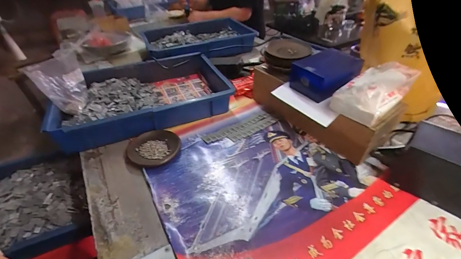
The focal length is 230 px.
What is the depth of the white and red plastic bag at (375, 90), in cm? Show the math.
Opposite edges: (330, 107), (420, 72)
Physical span ≈ 18.8 cm
Span in pixels = √((420 - 330)² + (107 - 72)²) = 97 px
Distance from the camera = focal length · physical span / span in pixels = 230 · 18.8 / 97 = 44.6 cm
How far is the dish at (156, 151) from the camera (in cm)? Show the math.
Opposite edges: (126, 156), (180, 139)
Physical span ≈ 12.7 cm
Span in pixels = √((180 - 126)² + (156 - 139)²) = 57 px
Distance from the camera = focal length · physical span / span in pixels = 230 · 12.7 / 57 = 51.2 cm
